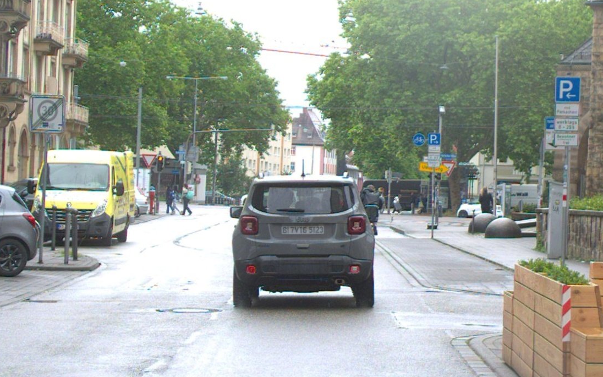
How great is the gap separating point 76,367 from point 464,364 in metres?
3.46

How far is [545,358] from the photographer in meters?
14.0

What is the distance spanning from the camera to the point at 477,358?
674 inches

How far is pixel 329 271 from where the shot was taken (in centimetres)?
2277

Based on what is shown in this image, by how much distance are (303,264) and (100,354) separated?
19.0ft

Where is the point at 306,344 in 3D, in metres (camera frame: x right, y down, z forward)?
(0.05, 1.52, 18.51)

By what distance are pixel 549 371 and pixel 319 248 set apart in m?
9.04

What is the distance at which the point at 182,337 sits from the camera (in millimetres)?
19091

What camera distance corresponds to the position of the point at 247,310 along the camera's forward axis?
22931 millimetres

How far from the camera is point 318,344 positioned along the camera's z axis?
18.4 metres

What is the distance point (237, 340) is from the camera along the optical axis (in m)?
18.7

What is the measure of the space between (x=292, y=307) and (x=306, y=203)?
1.59 m

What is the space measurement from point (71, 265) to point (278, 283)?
34.8ft

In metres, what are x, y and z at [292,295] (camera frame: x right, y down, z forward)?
(-0.11, 1.31, 23.16)

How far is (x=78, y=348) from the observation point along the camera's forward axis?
1757 centimetres

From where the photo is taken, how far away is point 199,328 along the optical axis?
794 inches

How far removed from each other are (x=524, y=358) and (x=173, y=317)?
717cm

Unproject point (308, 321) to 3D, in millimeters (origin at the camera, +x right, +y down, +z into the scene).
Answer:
(85, 1487, 21258)
